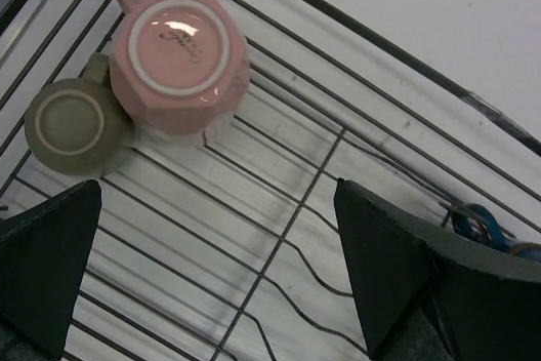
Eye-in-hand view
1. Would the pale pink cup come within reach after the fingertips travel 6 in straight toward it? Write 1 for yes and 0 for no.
1
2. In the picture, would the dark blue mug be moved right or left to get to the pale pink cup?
left
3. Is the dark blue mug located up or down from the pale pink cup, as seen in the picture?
down
